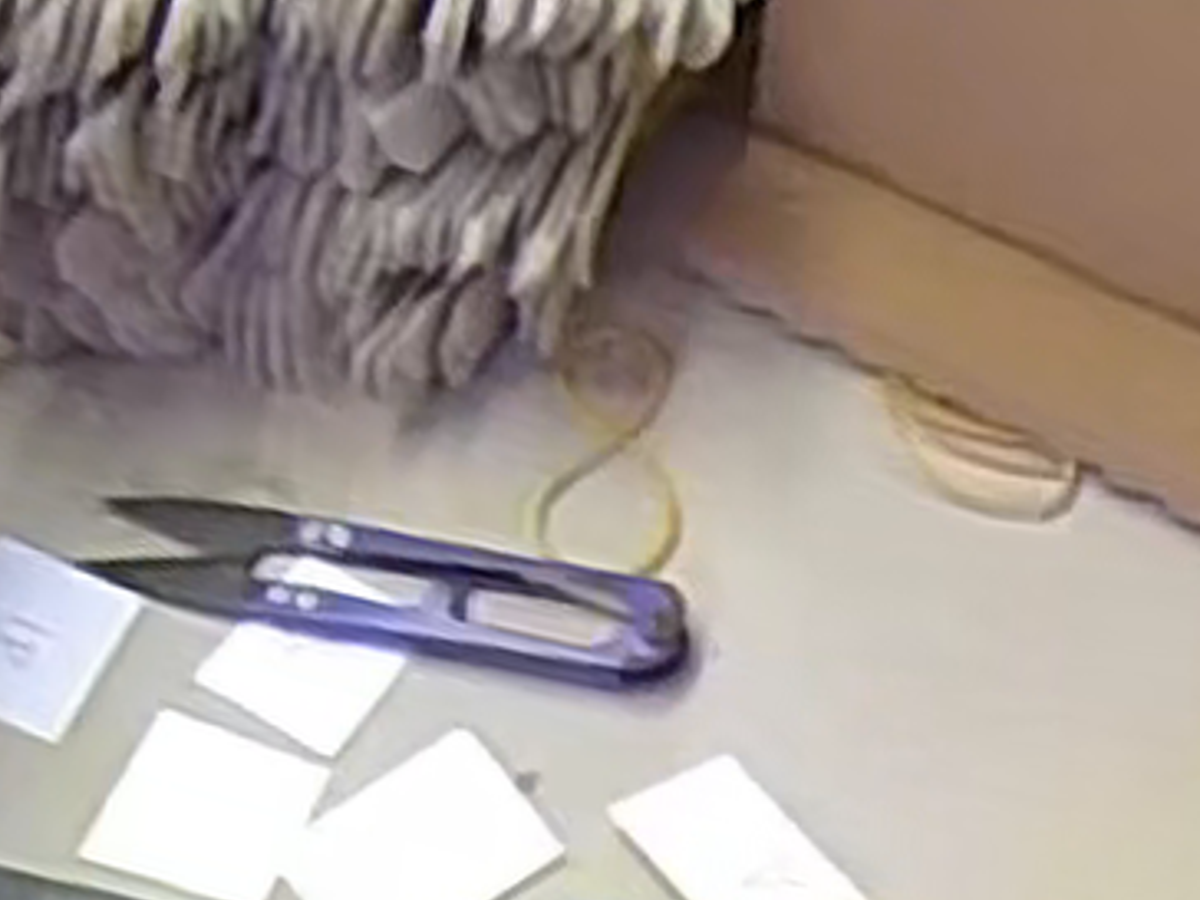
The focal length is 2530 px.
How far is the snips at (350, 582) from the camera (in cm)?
42.1
